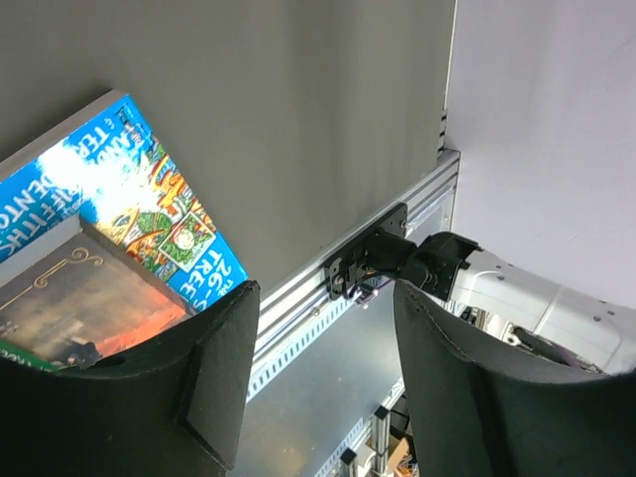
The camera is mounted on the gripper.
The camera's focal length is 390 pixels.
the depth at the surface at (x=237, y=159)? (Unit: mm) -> 346 mm
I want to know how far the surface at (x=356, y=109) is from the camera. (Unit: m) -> 0.458 m
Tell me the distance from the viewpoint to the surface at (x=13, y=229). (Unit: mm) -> 213 mm
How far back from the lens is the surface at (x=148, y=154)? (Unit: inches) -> 10.3 in
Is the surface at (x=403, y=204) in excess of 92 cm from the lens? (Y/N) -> N
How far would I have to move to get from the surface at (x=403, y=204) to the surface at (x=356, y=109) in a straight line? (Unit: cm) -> 21.2 cm
